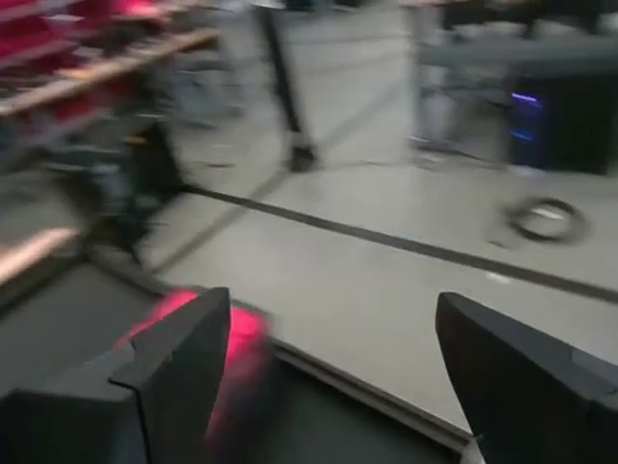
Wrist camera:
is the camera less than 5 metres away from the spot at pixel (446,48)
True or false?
True
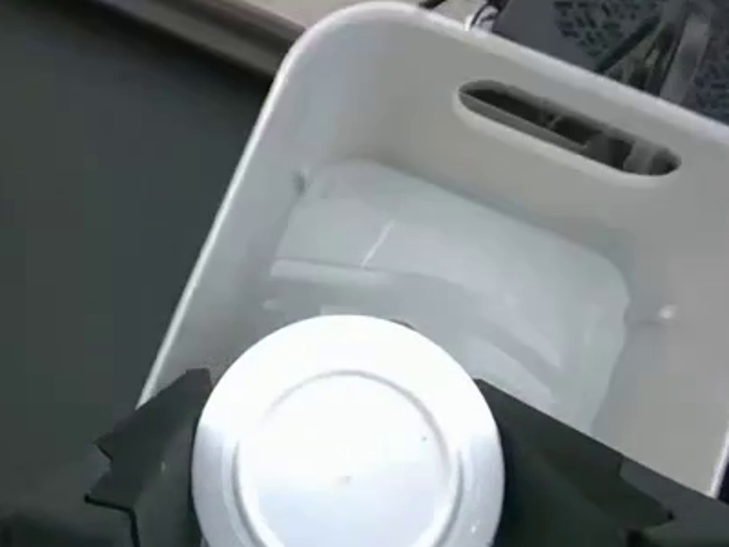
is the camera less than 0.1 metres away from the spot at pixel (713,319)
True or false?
False
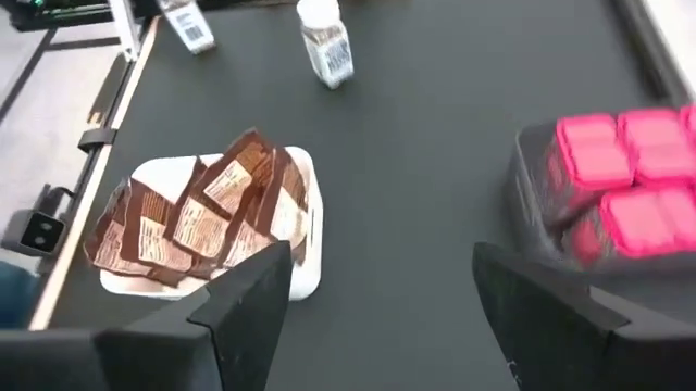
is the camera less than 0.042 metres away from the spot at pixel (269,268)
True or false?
False
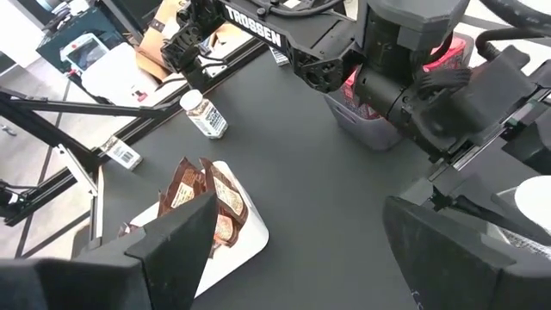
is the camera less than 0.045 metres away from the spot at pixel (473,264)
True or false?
False
